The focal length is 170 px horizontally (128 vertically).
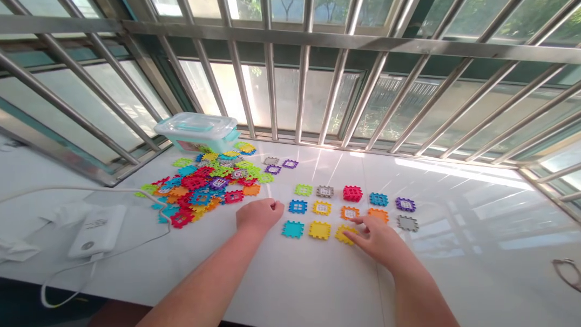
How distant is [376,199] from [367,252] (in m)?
0.218

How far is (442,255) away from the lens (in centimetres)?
92.9

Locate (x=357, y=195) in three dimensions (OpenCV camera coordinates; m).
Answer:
(0.201, 0.126, 0.482)

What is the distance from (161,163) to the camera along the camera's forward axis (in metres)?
0.635

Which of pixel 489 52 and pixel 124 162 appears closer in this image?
pixel 489 52

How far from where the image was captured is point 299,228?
0.417m

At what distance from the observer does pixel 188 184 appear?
51.3 cm

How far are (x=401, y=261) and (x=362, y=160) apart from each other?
1.532 ft

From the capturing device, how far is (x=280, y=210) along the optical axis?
434 millimetres

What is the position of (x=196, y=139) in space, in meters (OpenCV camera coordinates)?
(-0.318, -0.103, 0.592)

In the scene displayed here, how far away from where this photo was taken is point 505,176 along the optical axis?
2.134ft

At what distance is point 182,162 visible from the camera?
2.061 feet

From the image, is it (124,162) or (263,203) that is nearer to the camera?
(263,203)

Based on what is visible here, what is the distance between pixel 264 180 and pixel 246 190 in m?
0.073

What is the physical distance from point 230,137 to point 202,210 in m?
0.339

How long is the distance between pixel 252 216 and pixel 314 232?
16.4 cm

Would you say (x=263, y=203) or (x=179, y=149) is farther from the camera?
(x=179, y=149)

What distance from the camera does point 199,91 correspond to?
1.845 metres

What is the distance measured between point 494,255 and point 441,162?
648 millimetres

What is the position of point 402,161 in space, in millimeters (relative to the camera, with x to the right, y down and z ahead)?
(476, -8, 683)

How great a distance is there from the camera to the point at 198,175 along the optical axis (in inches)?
21.55
